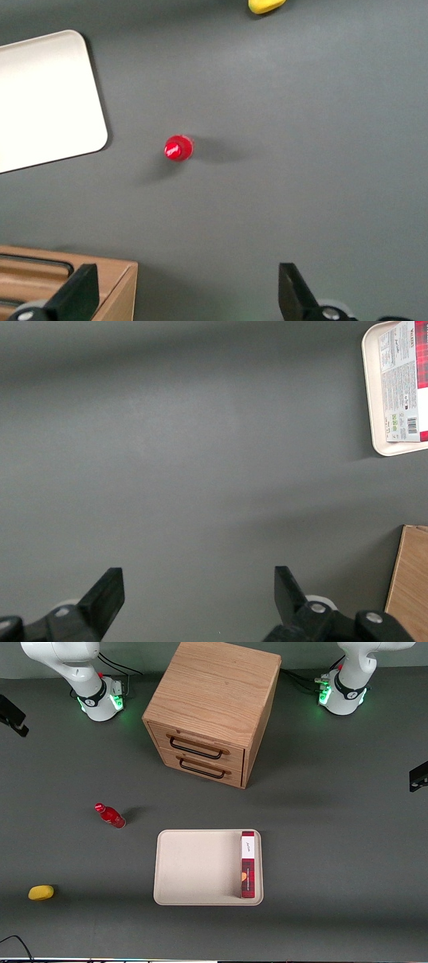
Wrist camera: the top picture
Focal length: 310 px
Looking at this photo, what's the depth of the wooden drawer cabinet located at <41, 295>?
20.0 in
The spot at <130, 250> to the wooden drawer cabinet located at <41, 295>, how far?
8.7 in
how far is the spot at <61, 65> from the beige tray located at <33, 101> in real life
4.0 in
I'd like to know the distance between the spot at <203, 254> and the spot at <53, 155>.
16.1 in
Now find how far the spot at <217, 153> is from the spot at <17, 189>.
18.3 in
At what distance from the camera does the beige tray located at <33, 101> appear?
26.3 in
